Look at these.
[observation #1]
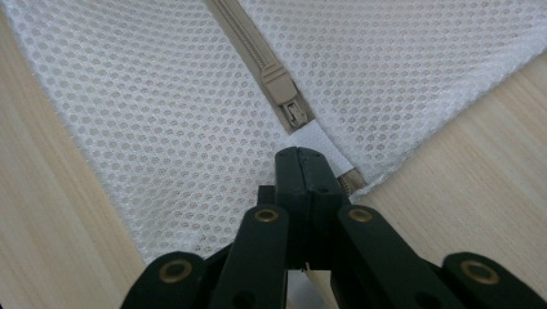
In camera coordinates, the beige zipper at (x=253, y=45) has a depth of 4.8 inches.
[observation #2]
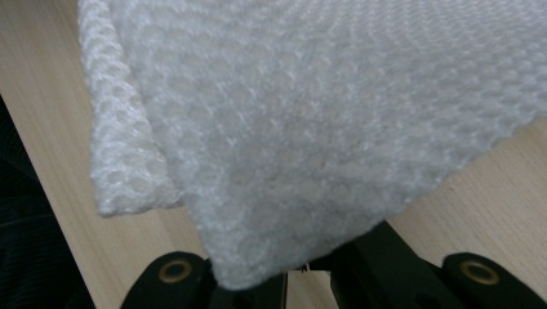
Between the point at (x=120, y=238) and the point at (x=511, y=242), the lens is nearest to the point at (x=511, y=242).
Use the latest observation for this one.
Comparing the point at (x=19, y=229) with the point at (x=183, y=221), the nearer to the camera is the point at (x=183, y=221).
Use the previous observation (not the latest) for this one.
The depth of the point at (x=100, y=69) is 4.2 inches.
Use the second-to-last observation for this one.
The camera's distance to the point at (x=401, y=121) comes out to 4.4 inches.
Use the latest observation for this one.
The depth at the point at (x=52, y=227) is 6.3 inches.
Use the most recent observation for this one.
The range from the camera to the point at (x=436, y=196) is 4.3 inches.
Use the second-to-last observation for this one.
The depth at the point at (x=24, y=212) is 4.7 inches.
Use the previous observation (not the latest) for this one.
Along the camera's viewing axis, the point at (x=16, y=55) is 5.3 inches out.
